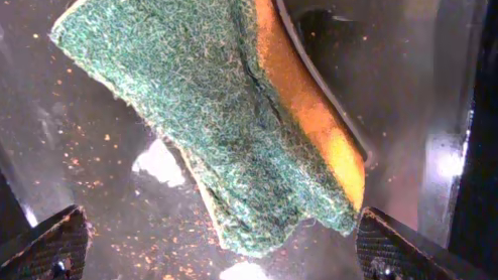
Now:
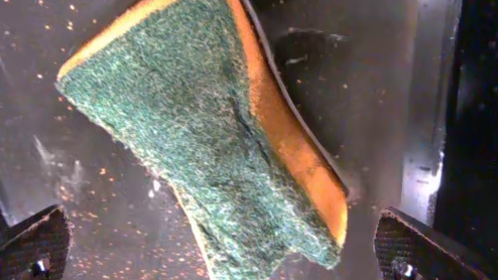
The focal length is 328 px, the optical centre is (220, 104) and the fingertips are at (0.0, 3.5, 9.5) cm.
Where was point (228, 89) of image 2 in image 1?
[235, 37]
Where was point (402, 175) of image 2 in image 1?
[425, 141]
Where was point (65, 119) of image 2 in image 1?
[64, 83]
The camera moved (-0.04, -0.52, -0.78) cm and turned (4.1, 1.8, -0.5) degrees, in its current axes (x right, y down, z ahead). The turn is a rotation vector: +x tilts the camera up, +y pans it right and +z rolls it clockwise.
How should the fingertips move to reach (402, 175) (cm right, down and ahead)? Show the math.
Same point in image 1: (425, 141)
Lens distortion: small
Without the rotation = (425, 141) rotated by (-4.1, -1.8, 0.5) degrees = (413, 166)
Parallax in x = 413 - 402 = 11 px
Pixels from centre = 413 - 220 = 193 px
Depth = (focal length * move right - pixels from centre * move ahead) / parallax = (328 * (-0.04) - 193 * (-0.78)) / 11 = (-13.12 - (-150.54)) / 11 = 137.42 / 11 = 12.5 cm
Right of the camera = (x - centre x) * depth / focal length = (402 - 220) * 12.5 / 328 = 6.9 cm
Down from the camera = (y - centre y) * depth / focal length = (175 - 104) * 12.5 / 328 = 2.7 cm
From the fingertips = (right, down, depth) - fingertips = (6.9, 2.7, 12.5) - (0.0, 3.5, 9.5) = (6.9, -0.8, 3.0) cm
Is that point where the fingertips would close? no
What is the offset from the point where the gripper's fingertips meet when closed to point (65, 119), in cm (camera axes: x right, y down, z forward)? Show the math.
Same point in image 1: (64, 83)
Lens distortion: small
Without the rotation = (64, 83) rotated by (-4.1, -1.8, 0.5) degrees = (52, 105)
Parallax in y = 105 - 119 = -14 px
Pixels from centre = 105 - 104 = 1 px
Depth = (focal length * move down - pixels from centre * move ahead) / parallax = (328 * (-0.52) - 1 * (-0.78)) / (-14) = (-170.56 - (-0.78)) / (-14) = -169.78 / (-14) = 12.1 cm
Right of the camera = (x - centre x) * depth / focal length = (65 - 220) * 12.1 / 328 = -5.7 cm
Down from the camera = (y - centre y) * depth / focal length = (119 - 104) * 12.1 / 328 = 0.6 cm
From the fingertips = (right, down, depth) - fingertips = (-5.7, 0.6, 12.1) - (0.0, 3.5, 9.5) = (-5.7, -2.9, 2.6) cm
Is that point where the fingertips would close? no
